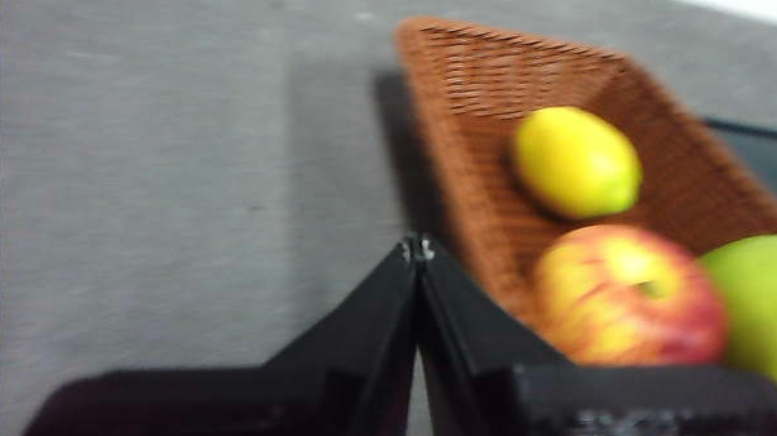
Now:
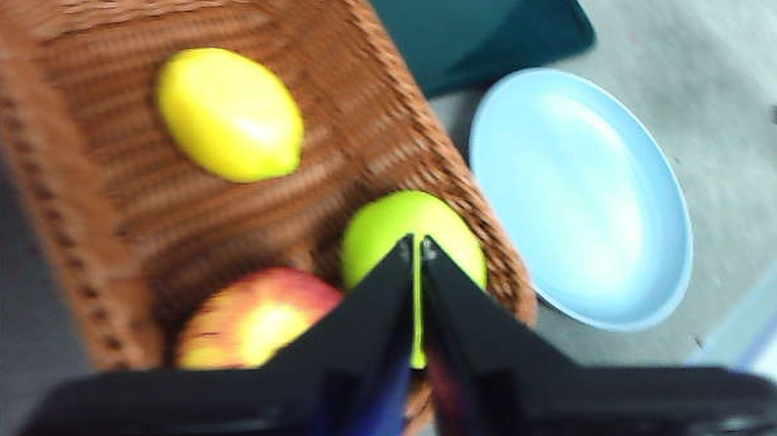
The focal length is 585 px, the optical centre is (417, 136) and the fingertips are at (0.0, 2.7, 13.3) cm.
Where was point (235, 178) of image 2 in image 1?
[575, 211]
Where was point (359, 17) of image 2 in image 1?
[682, 123]
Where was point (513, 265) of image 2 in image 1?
out of view
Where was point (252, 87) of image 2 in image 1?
[597, 136]
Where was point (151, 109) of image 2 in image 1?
[506, 168]
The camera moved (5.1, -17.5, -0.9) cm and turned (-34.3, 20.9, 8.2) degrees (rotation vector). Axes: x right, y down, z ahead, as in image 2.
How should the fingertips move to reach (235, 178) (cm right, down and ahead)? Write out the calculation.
In image 1: (575, 211)
Lens distortion: small
Without the rotation = (575, 211) rotated by (34.3, -20.9, -8.2) degrees = (339, -172)
Parallax in y = -172 - 178 = -350 px
Pixels from centre = -172 - 136 = -308 px
Depth = (focal length * move down - pixels from centre * move ahead) / parallax = (585 * (-17.5) - (-308) * (-0.9)) / (-350) = (-10237.5 - 277.2) / (-350) = -10514.7 / (-350) = 30.0 cm
Right of the camera = (x - centre x) * depth / focal length = (235 - 417) * 30.0 / 585 = -9.3 cm
Down from the camera = (y - centre y) * depth / focal length = (178 - 136) * 30.0 / 585 = 2.2 cm
Offset = (right, down, depth) - fingertips = (-9.3, 2.2, 30.0) - (0.0, 2.7, 13.3) = (-9.3, -0.5, 16.7) cm
If I closed now, would that point be between the fingertips? no
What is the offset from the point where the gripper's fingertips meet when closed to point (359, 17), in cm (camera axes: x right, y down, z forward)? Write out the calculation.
In image 1: (682, 123)
Lens distortion: small
Without the rotation = (682, 123) rotated by (34.3, -20.9, -8.2) degrees = (446, -293)
Parallax in y = -293 - 17 = -310 px
Pixels from centre = -293 - 136 = -429 px
Depth = (focal length * move down - pixels from centre * move ahead) / parallax = (585 * (-17.5) - (-429) * (-0.9)) / (-310) = (-10237.5 - 386.1) / (-310) = -10623.6 / (-310) = 34.3 cm
Right of the camera = (x - centre x) * depth / focal length = (359 - 417) * 34.3 / 585 = -3.4 cm
Down from the camera = (y - centre y) * depth / focal length = (17 - 136) * 34.3 / 585 = -7.0 cm
Offset = (right, down, depth) - fingertips = (-3.4, -7.0, 34.3) - (0.0, 2.7, 13.3) = (-3.4, -9.7, 21.0) cm
If I closed now, would that point be between the fingertips? no
